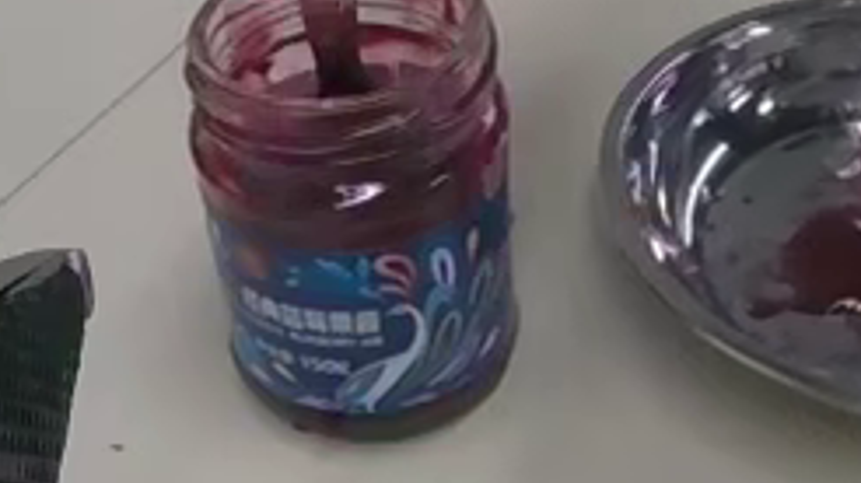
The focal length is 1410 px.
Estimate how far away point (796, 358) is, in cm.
26.4
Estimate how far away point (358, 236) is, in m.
0.229
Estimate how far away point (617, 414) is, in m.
0.268
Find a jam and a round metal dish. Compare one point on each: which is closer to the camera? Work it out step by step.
Jam: at (362, 225), depth: about 22.8 cm
Round metal dish: at (827, 113), depth: about 32.4 cm
Compare the depths: 22.8 < 32.4
Closer: jam
